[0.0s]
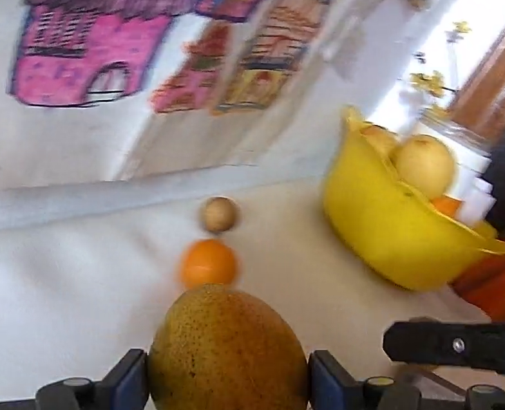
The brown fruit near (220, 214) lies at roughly 33 centimeters from the camera.
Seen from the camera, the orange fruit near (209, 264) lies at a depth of 27 centimeters.
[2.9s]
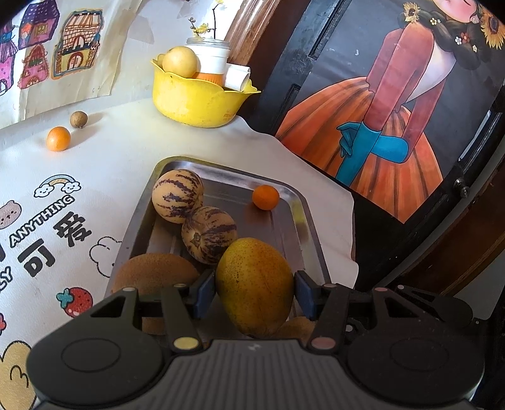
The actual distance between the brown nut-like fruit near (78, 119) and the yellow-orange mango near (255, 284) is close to 34 centimeters.
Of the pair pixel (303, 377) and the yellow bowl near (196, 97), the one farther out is the yellow bowl near (196, 97).
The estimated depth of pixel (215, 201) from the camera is 27 centimeters.
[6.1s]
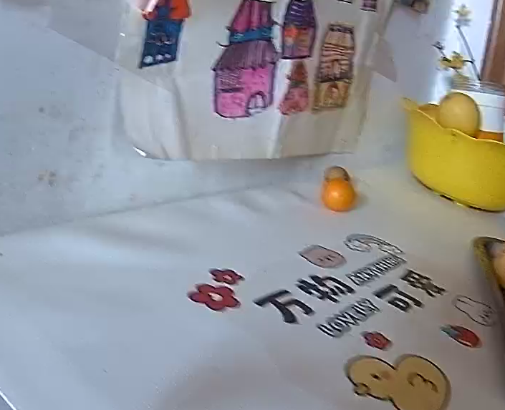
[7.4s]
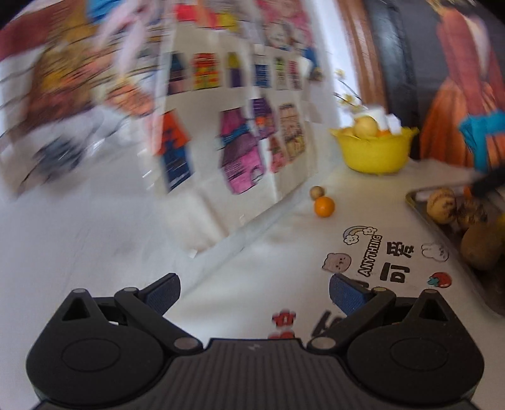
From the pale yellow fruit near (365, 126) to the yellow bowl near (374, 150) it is 6 centimeters.
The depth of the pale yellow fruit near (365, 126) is 40 centimeters.
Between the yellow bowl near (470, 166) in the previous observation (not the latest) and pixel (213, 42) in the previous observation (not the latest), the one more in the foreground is pixel (213, 42) in the previous observation (not the latest).
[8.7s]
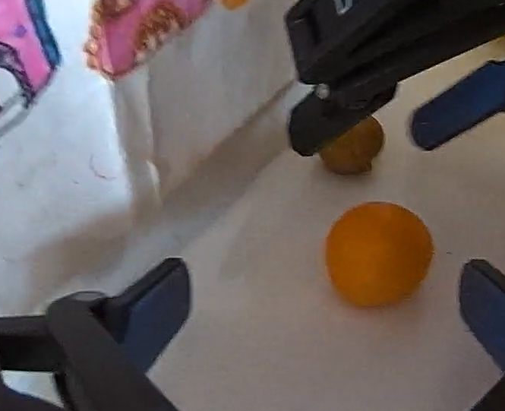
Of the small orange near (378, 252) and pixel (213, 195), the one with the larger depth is pixel (213, 195).
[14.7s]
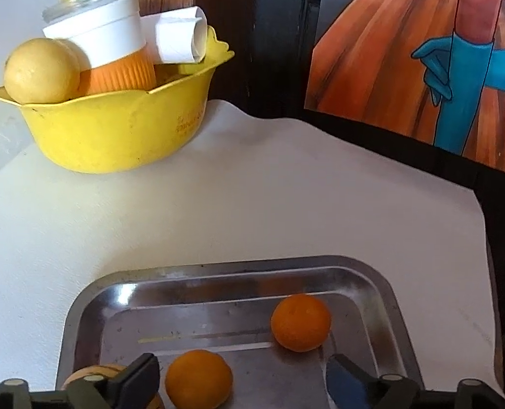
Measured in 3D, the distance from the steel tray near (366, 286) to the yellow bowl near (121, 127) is 21 centimeters.
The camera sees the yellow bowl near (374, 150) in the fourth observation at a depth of 43 centimeters.
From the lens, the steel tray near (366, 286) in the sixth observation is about 22 centimeters away.
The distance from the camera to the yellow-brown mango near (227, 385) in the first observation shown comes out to 12 centimeters.
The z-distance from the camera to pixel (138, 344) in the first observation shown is 22 centimeters.
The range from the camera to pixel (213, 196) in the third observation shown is 49 centimeters.
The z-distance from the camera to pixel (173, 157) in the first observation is 29 centimeters.
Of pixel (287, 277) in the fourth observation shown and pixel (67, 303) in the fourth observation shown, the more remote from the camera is pixel (287, 277) in the fourth observation shown.
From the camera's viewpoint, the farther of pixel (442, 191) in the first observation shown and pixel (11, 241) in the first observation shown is pixel (442, 191) in the first observation shown.
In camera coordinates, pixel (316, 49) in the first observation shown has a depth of 34 centimeters.
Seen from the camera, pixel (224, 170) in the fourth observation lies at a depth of 28 centimeters.
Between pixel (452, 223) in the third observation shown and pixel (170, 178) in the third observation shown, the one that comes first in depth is pixel (170, 178) in the third observation shown.
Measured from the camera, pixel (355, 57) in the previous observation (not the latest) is 13 centimeters away.
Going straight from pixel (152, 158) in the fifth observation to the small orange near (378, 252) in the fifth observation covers 7 centimeters.
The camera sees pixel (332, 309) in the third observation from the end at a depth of 20 centimeters.
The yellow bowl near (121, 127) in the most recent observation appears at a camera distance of 26 centimeters.
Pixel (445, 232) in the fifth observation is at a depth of 20 centimeters.
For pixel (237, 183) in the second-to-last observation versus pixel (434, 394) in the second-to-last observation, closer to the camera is pixel (434, 394) in the second-to-last observation.
